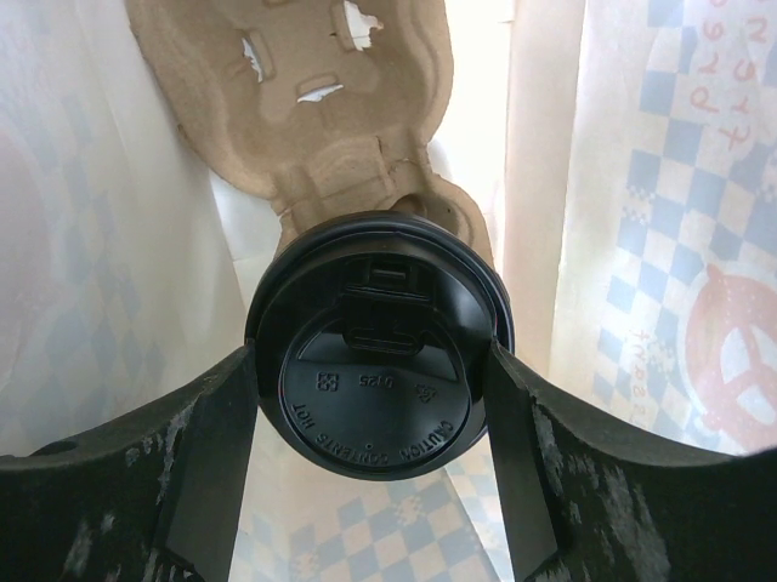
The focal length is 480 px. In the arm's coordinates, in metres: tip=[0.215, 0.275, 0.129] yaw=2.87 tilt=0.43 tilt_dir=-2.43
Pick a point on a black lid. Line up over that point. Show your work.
Black lid: at (376, 318)
Spot straight below the gripper: (372, 356)
Offset right in the image ~ -0.001 m
Offset up in the image ~ 0.022 m
Image right, in the arm's axes = (cos(yaw), sin(yaw)) = (cos(2.87), sin(2.87)) = (-0.963, 0.268)
Image up, in the arm's axes = (-sin(yaw), cos(yaw)) = (-0.268, -0.963)
Move = offset right * image right + offset up * image up = -0.001 * (-0.963, 0.268) + 0.022 * (-0.268, -0.963) = (-0.005, -0.021) m
Target = tip + move = (0.215, 0.275) + (-0.005, -0.021) = (0.210, 0.254) m
Distance to move = sqrt((-0.005)**2 + (-0.021)**2) = 0.022 m
Already lined up (within 0.02 m)? 0.022 >= 0.02, so no
